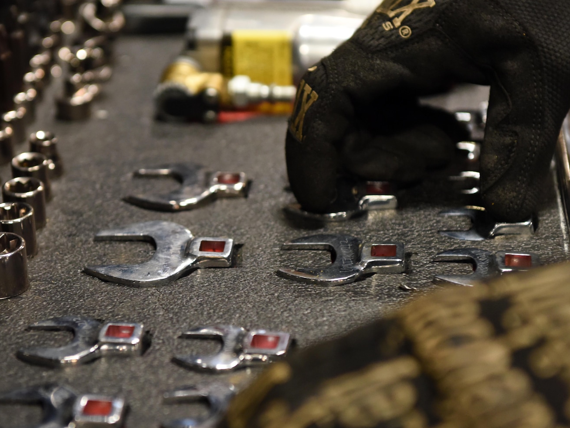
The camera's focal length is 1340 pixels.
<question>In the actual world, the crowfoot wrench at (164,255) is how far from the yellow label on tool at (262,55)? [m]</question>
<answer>Around 0.176m.</answer>
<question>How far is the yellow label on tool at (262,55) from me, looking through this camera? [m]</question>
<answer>Around 0.739m.</answer>
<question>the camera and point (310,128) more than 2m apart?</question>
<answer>No.</answer>
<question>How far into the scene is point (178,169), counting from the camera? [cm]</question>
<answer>Around 68.3cm.</answer>
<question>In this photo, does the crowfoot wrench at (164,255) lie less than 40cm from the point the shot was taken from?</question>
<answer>No.</answer>
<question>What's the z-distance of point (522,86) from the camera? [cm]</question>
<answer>Around 59.9cm.</answer>
